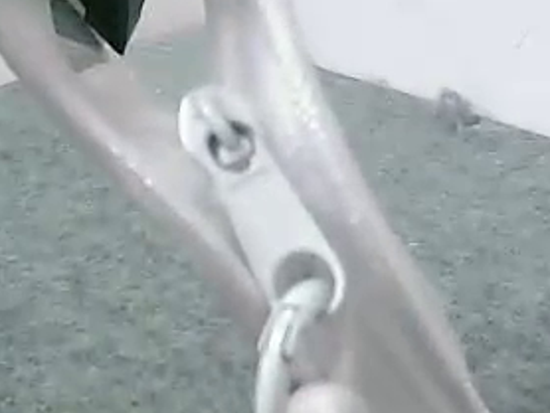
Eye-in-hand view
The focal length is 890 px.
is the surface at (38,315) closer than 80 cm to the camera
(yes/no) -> Yes.
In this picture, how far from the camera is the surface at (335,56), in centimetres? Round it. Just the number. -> 62
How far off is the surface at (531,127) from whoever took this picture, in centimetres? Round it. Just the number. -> 52
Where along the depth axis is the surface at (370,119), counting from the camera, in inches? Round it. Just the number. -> 21
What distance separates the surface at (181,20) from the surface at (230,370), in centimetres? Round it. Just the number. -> 45
